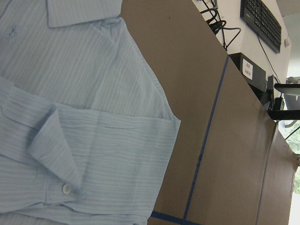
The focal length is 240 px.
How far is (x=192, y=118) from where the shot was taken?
0.482 meters

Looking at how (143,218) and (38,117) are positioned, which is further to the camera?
(143,218)

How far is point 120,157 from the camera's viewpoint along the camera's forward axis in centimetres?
34.4

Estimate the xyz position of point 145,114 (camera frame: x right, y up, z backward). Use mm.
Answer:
(-8, -3, -383)

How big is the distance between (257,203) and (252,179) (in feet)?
0.303

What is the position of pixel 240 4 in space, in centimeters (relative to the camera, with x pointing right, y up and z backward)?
(33.4, 39.6, -88.4)

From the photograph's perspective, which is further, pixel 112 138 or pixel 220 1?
pixel 220 1

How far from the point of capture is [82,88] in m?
0.304

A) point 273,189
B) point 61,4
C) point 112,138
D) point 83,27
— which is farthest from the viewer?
point 273,189

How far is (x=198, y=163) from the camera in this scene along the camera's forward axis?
49.9 cm

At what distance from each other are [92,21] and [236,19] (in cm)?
69.8

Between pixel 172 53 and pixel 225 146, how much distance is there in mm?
279

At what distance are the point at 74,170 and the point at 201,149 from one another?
294 millimetres

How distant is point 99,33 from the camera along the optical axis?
322 mm

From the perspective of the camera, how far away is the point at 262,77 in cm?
88.0

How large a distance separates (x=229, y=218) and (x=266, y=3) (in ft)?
3.063

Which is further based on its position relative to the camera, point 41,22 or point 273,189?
point 273,189

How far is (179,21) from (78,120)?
0.280 m

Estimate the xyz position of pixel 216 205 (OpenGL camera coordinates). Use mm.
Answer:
(153, -215, -552)

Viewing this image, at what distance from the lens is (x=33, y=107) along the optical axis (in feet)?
0.855

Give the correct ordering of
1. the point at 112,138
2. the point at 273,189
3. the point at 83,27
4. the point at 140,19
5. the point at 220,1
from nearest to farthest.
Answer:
the point at 83,27 < the point at 112,138 < the point at 140,19 < the point at 220,1 < the point at 273,189

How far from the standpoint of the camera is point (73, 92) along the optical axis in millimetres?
297

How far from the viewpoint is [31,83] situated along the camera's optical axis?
0.262 metres
